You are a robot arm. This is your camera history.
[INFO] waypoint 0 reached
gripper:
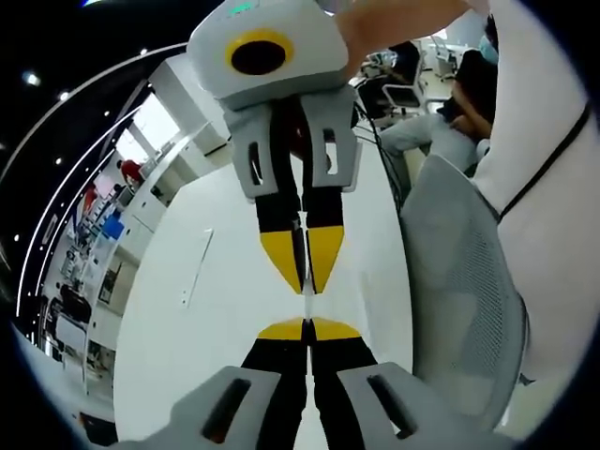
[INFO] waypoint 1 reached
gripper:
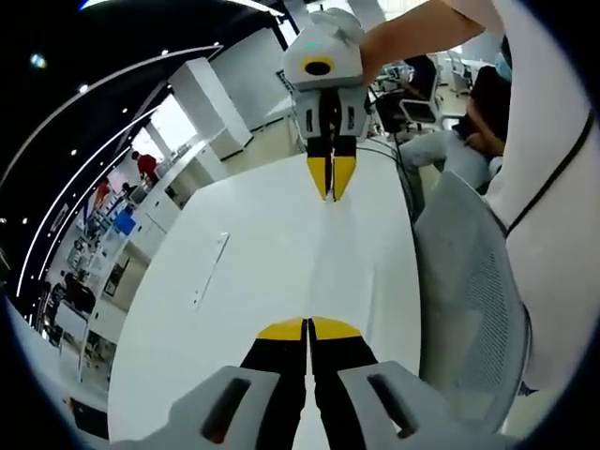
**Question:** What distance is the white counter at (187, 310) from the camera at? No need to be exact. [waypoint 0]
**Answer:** The white counter at (187, 310) is at a depth of 47 cm.

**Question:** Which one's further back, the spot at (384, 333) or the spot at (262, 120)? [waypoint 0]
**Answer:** Of the spot at (384, 333) and the spot at (262, 120), the camera is farther from the spot at (384, 333).

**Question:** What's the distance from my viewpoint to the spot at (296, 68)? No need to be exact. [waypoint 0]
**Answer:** From where the picture was taken, the spot at (296, 68) is about 7 cm away.

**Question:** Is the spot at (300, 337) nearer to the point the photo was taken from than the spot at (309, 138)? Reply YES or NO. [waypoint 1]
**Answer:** YES.

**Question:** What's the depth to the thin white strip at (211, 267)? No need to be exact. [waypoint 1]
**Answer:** The thin white strip at (211, 267) sits 60 cm from the camera.

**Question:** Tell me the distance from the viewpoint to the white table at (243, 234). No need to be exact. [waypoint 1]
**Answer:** The white table at (243, 234) lies at roughly 64 cm from the camera.

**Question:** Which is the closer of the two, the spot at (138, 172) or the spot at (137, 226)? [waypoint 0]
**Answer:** Comparing the spot at (138, 172) with the spot at (137, 226), the nearer to the camera is the spot at (137, 226).

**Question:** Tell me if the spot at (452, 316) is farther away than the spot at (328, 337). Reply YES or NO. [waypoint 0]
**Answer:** YES.

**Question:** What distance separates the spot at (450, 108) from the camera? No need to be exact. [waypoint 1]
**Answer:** The image puts the spot at (450, 108) at a depth of 206 cm.

